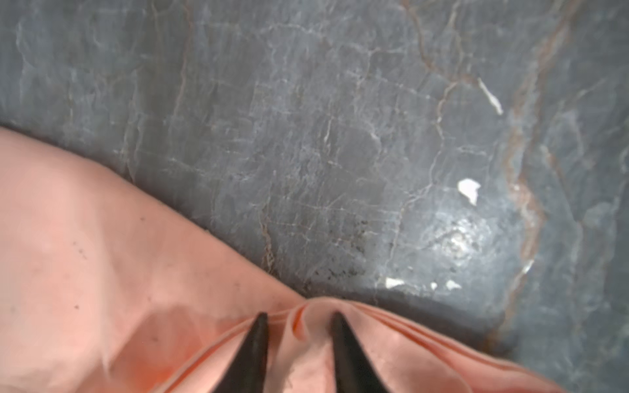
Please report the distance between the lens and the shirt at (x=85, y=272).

9.8 cm

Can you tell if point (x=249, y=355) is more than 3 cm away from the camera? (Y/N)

Y

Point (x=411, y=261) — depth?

9.5 cm

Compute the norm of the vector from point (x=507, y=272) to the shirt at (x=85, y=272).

18.2 cm

